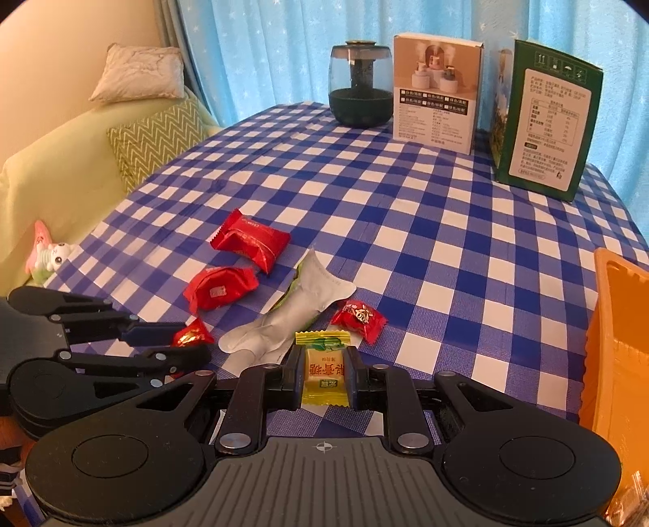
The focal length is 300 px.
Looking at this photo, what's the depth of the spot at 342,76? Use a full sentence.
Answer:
The distance between the lens and the spot at 342,76 is 47.4 centimeters.
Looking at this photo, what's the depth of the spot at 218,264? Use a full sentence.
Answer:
The distance between the lens and the spot at 218,264 is 28.8 centimeters.
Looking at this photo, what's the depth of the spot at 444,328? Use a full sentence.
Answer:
The distance between the lens and the spot at 444,328 is 21.9 centimeters.
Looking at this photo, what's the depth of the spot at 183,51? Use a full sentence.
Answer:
The distance between the lens and the spot at 183,51 is 102.1 centimeters.
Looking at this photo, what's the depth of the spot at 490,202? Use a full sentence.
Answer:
The distance between the lens and the spot at 490,202 is 32.0 centimeters.
